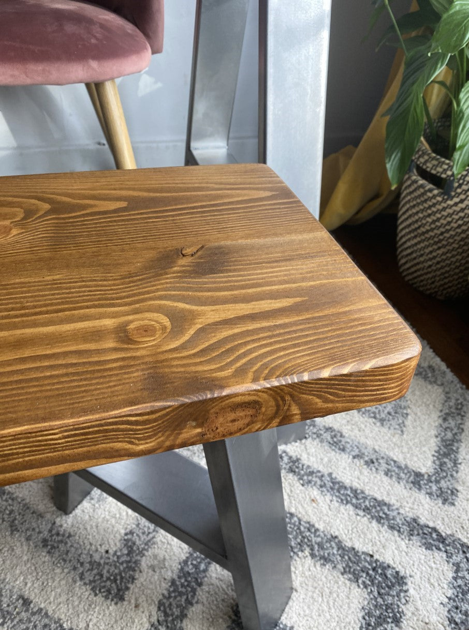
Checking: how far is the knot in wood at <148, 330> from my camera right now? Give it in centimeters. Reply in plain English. The knot in wood at <148, 330> sits 62.6 centimeters from the camera.
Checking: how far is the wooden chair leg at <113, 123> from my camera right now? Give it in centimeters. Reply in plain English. The wooden chair leg at <113, 123> sits 115.9 centimeters from the camera.
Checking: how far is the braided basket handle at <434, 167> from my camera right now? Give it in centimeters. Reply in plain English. The braided basket handle at <434, 167> sits 118.4 centimeters from the camera.
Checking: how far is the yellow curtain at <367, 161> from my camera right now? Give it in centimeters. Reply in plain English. The yellow curtain at <367, 161> sits 142.4 centimeters from the camera.
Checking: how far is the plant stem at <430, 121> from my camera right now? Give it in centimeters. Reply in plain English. The plant stem at <430, 121> sits 120.9 centimeters from the camera.
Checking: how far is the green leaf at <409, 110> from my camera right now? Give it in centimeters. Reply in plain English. The green leaf at <409, 110> sits 107.3 centimeters from the camera.
